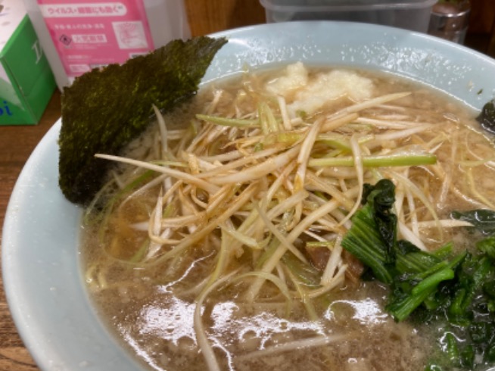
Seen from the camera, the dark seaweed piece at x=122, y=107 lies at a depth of 0.284 m.
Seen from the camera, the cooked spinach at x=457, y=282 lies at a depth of 0.241 m.
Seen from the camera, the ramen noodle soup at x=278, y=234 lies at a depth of 0.248 m.
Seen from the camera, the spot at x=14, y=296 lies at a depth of 0.222 m.
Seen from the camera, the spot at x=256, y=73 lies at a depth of 0.334 m.
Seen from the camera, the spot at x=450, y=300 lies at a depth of 0.242 m.
